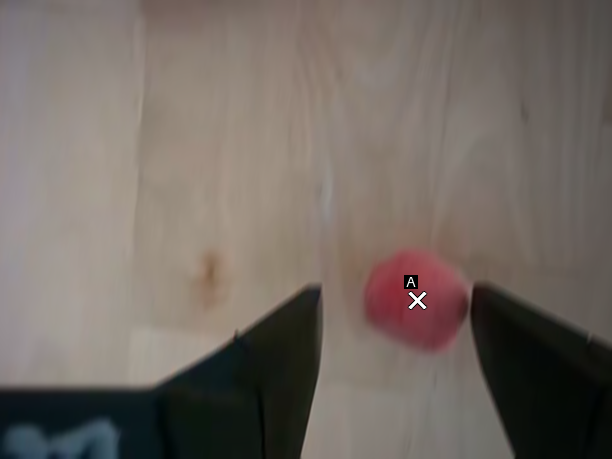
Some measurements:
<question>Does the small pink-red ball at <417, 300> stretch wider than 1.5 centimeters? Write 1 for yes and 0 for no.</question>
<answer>1</answer>
